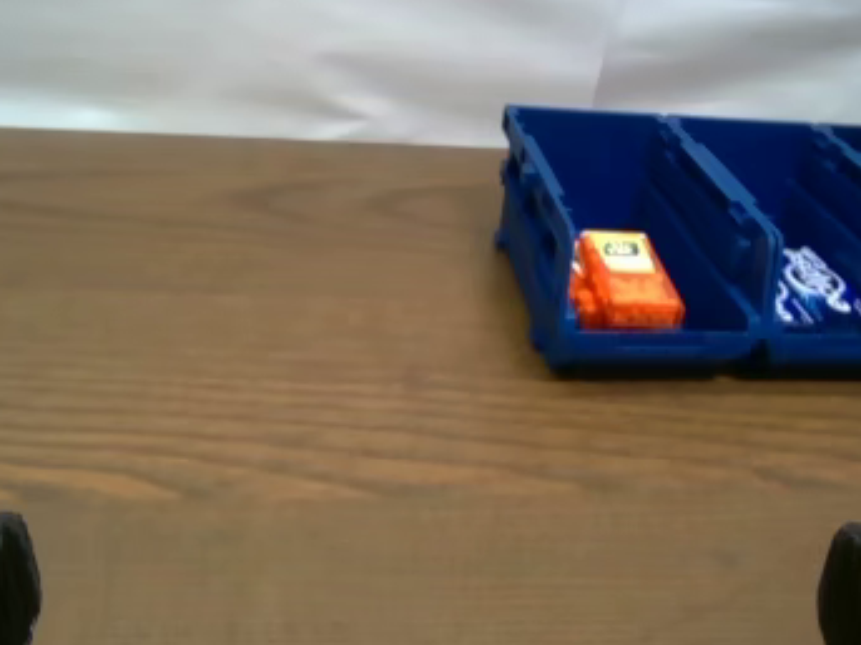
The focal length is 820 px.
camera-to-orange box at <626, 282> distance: 39.1 centimetres
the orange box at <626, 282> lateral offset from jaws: 8.5 centimetres to the right
